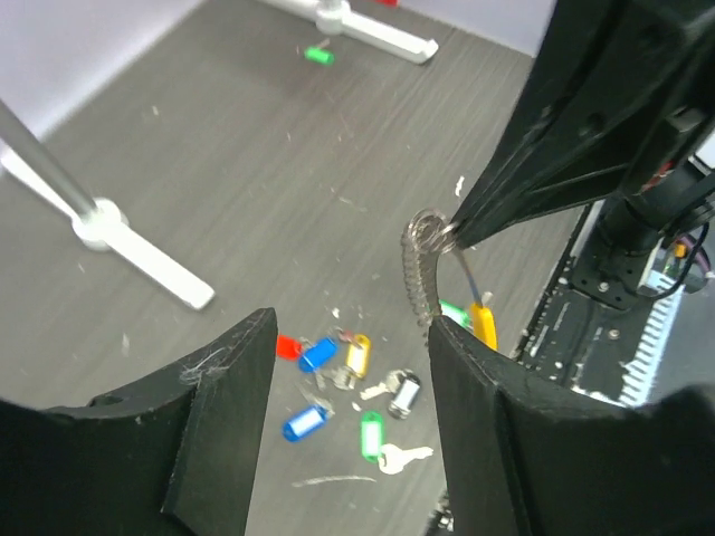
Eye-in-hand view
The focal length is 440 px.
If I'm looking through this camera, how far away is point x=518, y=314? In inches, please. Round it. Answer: 19 inches
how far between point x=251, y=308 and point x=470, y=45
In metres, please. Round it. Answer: 0.53 metres
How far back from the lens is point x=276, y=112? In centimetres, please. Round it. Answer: 63 centimetres
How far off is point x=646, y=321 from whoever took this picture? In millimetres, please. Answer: 485 millimetres
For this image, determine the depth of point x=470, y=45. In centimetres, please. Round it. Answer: 69 centimetres
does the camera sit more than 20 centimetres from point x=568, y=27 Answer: No
